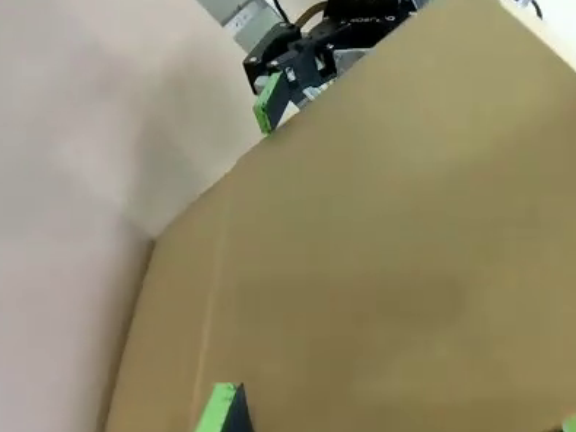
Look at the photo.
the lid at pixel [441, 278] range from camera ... 12.8 centimetres
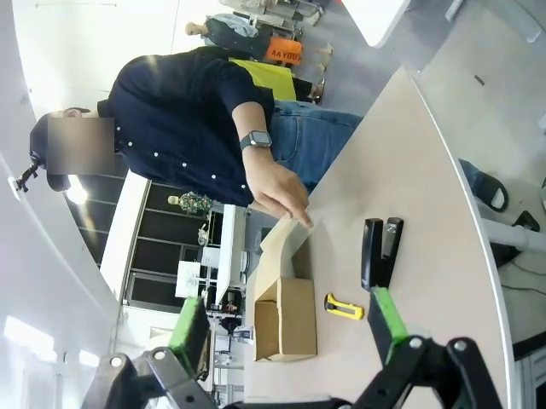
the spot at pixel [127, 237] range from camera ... 581.1 centimetres
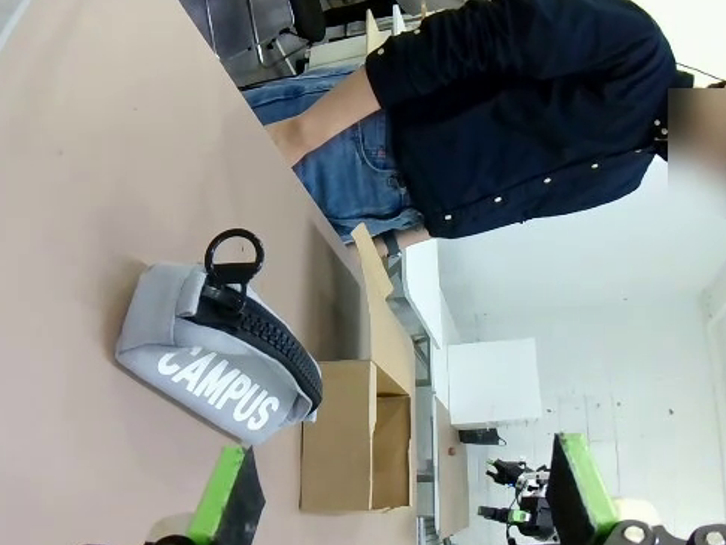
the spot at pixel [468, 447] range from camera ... 327.5 centimetres
